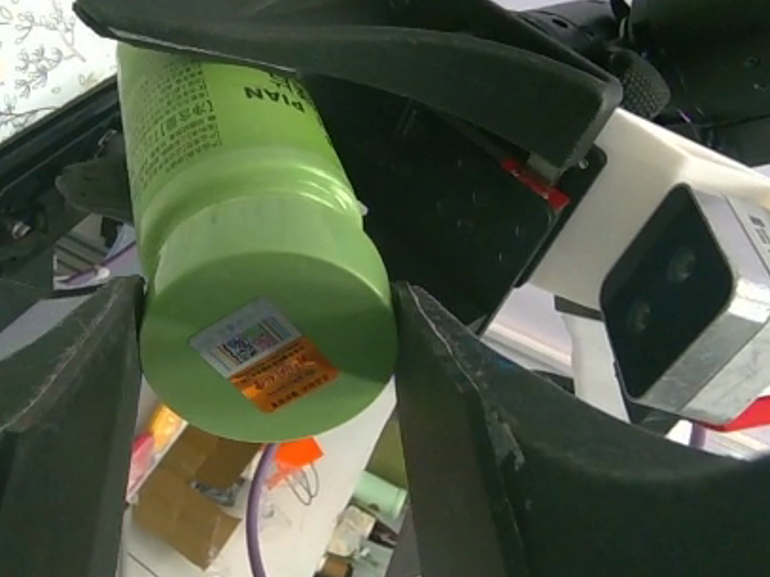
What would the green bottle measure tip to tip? about 83 mm
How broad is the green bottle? about 45 mm
